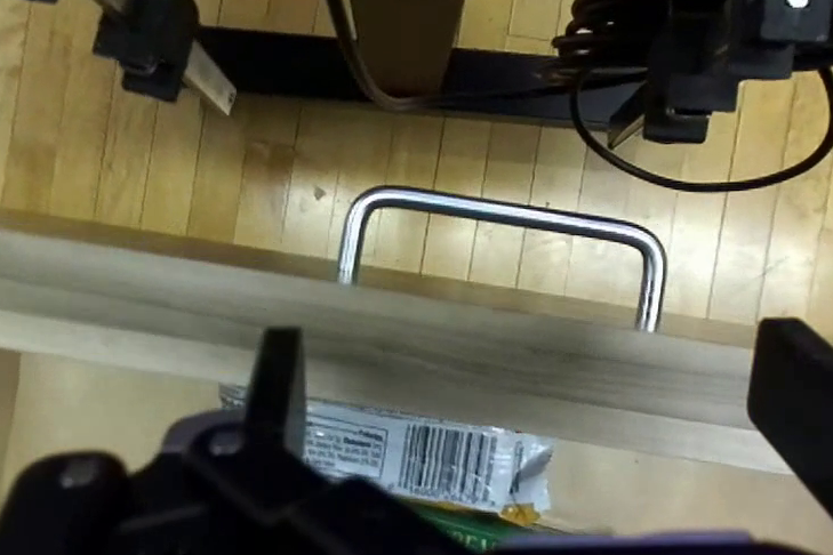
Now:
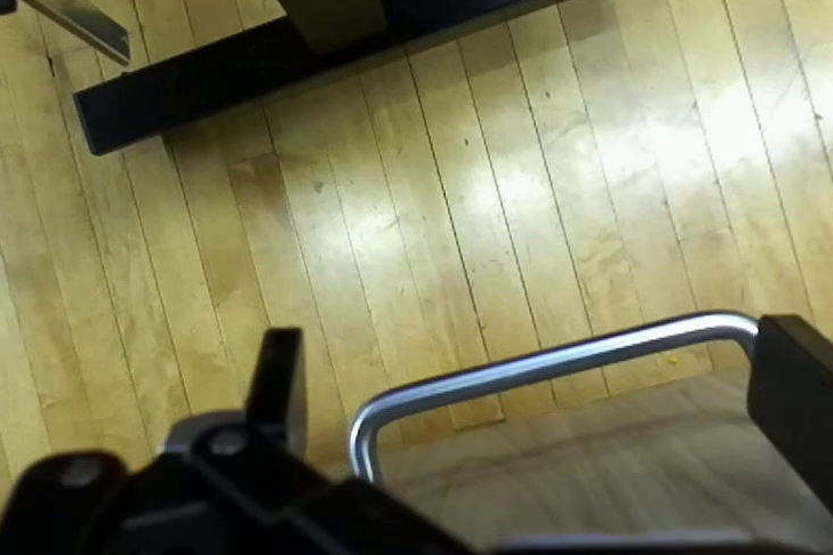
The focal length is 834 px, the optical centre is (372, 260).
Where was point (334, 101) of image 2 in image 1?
[365, 126]
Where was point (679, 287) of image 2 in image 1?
hidden
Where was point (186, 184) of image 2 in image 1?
[204, 140]
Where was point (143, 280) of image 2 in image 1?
[130, 206]
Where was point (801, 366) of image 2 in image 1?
on the gripper
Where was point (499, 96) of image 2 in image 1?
[507, 186]
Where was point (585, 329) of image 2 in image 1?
hidden
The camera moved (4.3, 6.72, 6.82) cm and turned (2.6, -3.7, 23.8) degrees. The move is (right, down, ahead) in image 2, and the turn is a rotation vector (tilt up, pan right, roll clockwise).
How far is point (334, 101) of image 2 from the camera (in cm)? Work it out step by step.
Match in image 1: (365, 126)
Lens distortion: small
Without the rotation = (365, 126) rotated by (-2.6, 3.7, -23.8) degrees = (372, 167)
Shift in y = 167 - 101 = 66 px
Pixels from centre = 167 - 260 = -93 px
Depth = (focal length * move down - pixels from centre * move ahead) / shift = (834 * 6.72 - (-93) * 6.82) / 66 = (5604.48 - (-634.26)) / 66 = 6238.74 / 66 = 94.5 cm
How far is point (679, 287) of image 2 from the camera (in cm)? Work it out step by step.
Match in image 1: hidden, so can't triangulate
Estimated depth: about 91.7 cm
